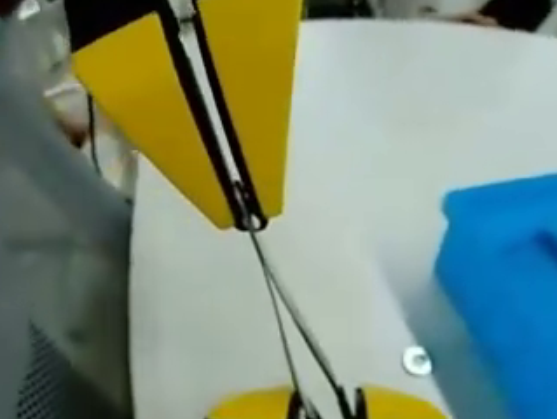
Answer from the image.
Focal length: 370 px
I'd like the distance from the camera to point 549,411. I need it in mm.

108 mm

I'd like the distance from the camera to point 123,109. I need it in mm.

66 mm

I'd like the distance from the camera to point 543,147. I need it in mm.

313 mm

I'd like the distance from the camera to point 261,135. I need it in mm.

69 mm

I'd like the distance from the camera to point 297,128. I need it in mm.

341 mm

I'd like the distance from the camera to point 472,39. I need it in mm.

630 mm

